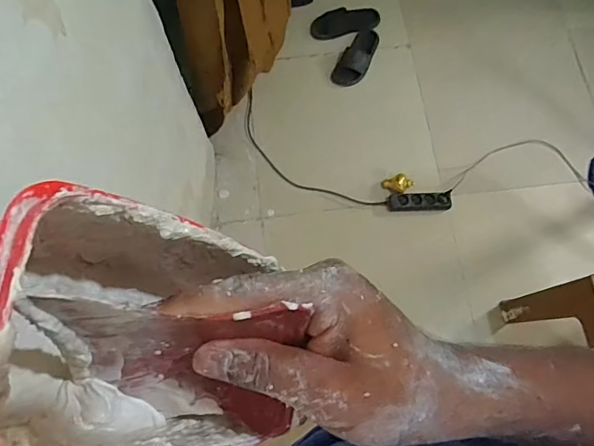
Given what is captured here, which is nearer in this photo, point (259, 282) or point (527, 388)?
point (259, 282)

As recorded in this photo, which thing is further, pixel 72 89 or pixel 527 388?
pixel 72 89

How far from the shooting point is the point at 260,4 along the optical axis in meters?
1.285

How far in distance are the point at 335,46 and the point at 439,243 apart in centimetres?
78.2

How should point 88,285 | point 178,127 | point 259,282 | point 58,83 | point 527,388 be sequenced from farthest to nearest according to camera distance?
point 178,127 > point 58,83 > point 88,285 > point 527,388 > point 259,282

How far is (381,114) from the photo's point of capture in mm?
1706

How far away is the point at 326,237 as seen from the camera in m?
1.552

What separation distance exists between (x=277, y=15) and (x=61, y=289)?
1.317m

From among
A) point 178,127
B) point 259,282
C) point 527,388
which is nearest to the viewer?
point 259,282

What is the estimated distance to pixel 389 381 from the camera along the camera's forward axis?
200 mm

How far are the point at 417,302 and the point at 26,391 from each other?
1.448 m

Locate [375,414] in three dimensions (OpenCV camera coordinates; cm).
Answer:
(3.3, 8.0, 20.1)

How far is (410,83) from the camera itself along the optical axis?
5.487ft

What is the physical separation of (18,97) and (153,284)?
0.426m

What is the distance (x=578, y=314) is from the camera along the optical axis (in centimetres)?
108.7

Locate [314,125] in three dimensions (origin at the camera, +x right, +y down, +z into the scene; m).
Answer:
(0.066, -0.358, 1.775)

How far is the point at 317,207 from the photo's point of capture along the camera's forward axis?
5.089 ft

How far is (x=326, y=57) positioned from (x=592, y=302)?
1.170m

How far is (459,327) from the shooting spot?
143.6 centimetres

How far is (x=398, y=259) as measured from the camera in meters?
1.549

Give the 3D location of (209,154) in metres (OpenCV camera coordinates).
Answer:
(-0.271, -0.212, 1.522)

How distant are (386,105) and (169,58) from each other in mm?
849

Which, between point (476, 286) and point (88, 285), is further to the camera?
point (476, 286)
